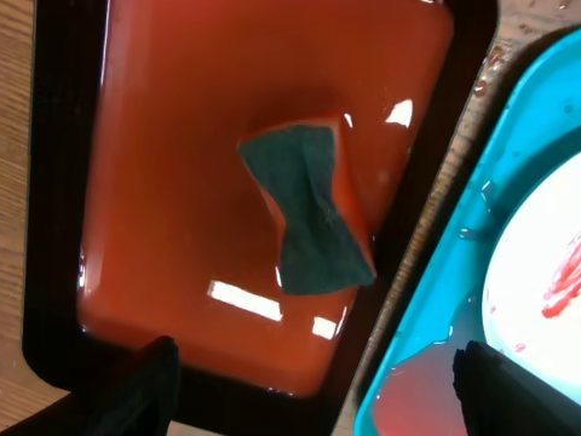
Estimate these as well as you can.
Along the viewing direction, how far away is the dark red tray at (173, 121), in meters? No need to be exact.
I'd estimate 0.22 m.
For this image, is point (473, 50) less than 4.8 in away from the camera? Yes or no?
no
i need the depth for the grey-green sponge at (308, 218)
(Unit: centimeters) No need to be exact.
About 20 cm from the camera.
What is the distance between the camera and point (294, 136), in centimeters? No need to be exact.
Approximately 18 cm.
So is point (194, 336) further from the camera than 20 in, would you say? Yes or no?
no
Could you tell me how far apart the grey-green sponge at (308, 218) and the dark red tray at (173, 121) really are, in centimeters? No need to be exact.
About 9 cm.
